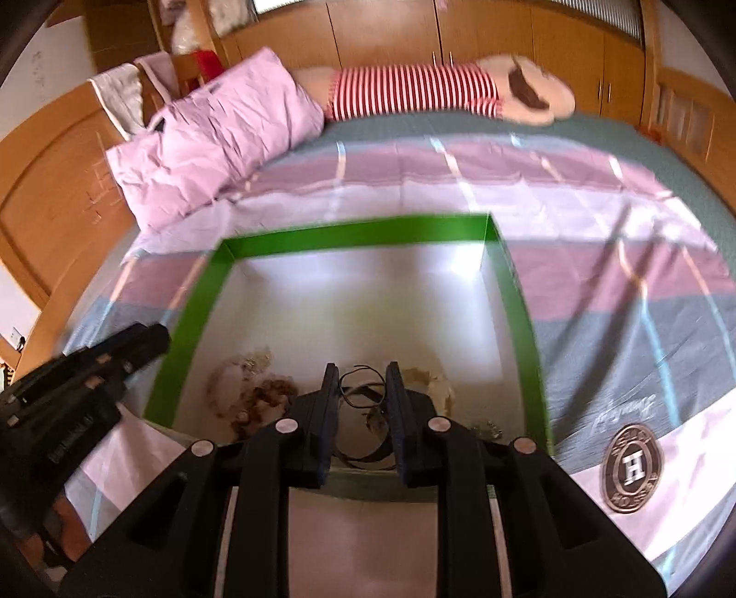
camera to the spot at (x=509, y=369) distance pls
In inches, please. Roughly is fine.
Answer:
~7 inches
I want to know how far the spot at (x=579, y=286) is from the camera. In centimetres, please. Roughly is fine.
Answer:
~24 centimetres
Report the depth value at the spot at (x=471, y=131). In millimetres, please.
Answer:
~566 millimetres
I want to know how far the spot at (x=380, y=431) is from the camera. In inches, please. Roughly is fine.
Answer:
~8 inches
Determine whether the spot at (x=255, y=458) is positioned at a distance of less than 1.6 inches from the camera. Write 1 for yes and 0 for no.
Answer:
0
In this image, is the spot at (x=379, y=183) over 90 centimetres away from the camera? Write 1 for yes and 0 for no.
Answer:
0
